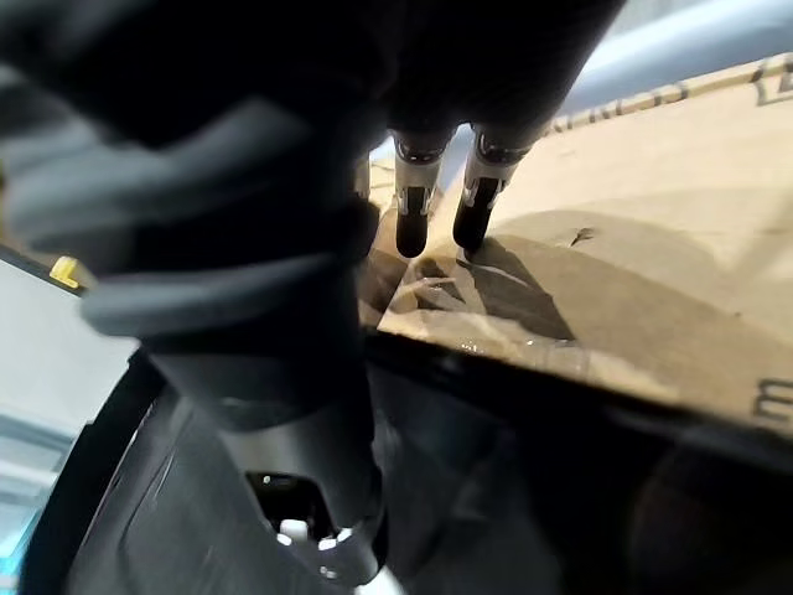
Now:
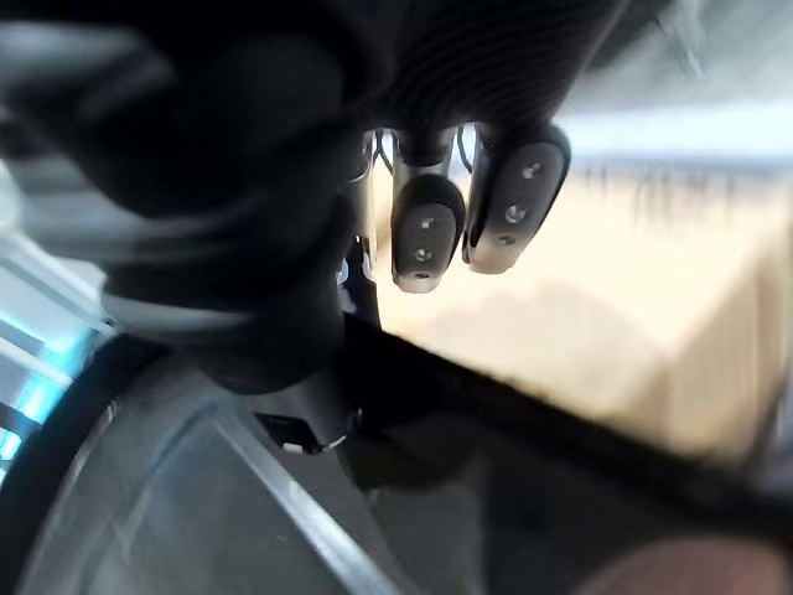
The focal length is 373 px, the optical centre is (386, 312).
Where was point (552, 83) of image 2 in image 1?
on the gripper
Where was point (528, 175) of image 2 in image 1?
moved
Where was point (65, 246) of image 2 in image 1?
on the gripper
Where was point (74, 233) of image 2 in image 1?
on the gripper
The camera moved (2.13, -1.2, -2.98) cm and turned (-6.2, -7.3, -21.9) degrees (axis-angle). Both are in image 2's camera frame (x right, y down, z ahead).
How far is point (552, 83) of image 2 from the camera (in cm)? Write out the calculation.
In image 1: it moves with the camera, so can't triangulate
Depth ≈ 6.0 cm
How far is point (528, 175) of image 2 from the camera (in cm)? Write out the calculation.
In image 1: it moved, so can't triangulate
Depth ≈ 7.4 cm
